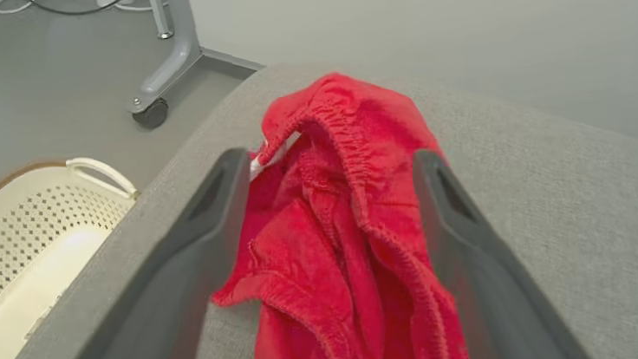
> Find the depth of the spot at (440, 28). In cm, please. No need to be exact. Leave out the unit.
63
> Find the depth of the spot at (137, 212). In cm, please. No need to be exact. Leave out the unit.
33
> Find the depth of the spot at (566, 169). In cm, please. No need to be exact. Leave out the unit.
34
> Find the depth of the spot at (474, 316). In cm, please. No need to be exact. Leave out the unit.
7
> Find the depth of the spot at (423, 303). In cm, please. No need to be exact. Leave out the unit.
19
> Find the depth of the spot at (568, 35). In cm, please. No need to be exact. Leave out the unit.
55
